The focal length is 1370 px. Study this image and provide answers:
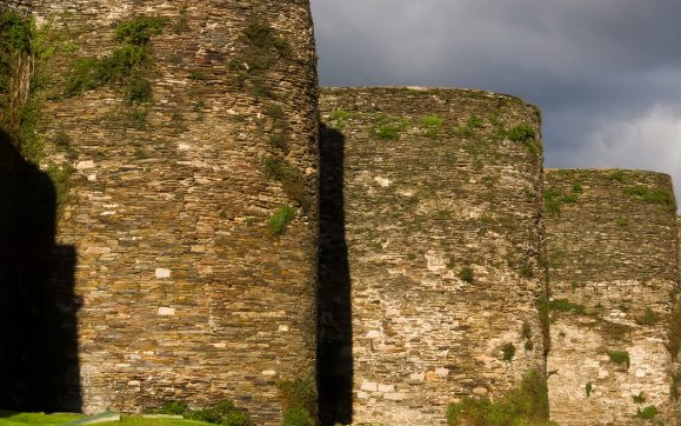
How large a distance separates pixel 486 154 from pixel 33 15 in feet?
39.5

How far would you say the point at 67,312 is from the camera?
84.1 feet

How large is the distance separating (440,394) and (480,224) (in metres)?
4.24

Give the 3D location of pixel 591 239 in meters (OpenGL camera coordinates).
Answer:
(7.01, -0.74, -38.29)

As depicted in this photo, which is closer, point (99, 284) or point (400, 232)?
point (99, 284)

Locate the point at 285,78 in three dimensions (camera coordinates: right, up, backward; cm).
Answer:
(-111, 270, -2736)

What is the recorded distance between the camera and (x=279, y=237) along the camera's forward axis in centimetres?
2660

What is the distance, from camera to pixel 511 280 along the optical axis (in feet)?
110

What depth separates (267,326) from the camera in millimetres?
26150

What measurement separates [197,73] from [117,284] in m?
4.35

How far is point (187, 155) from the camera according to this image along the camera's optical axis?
85.2ft

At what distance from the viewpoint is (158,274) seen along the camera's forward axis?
2549 cm

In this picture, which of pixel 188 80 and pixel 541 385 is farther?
pixel 541 385

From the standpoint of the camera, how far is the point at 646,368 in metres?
38.1

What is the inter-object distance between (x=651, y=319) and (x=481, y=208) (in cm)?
782

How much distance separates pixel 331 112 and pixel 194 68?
7.94 m

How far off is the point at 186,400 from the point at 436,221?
994 cm

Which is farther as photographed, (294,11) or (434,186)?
(434,186)

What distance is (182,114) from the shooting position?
2621cm

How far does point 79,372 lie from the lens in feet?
83.4

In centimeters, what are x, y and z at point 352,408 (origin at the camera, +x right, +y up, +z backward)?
(28, -459, -3240)
